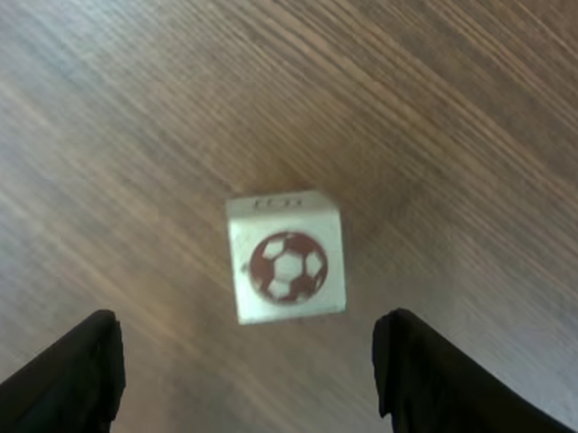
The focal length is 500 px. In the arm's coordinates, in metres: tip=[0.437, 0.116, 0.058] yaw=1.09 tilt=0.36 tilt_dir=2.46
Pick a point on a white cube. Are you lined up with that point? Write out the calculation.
White cube: pixel (283, 227)
Going straight down, the gripper lands at: (242, 275)
Error right in the picture ~ 0.011 m
Error up in the picture ~ 0.014 m
Picture right, in the arm's axes = (cos(yaw), sin(yaw)) = (cos(1.09), sin(1.09)) = (0.462, 0.887)
Picture up, in the arm's axes = (-sin(yaw), cos(yaw)) = (-0.887, 0.462)
Move = error right * picture right + error up * picture up = 0.011 * (0.462, 0.887) + 0.014 * (-0.887, 0.462) = (-0.007, 0.016) m
New position = tip + move = (0.437, 0.116) + (-0.007, 0.016) = (0.430, 0.132) m
Distance to move = sqrt((-0.007)**2 + 0.016**2) = 0.017 m
Lined up (within 0.02 m)? 0.017 < 0.02, so yes
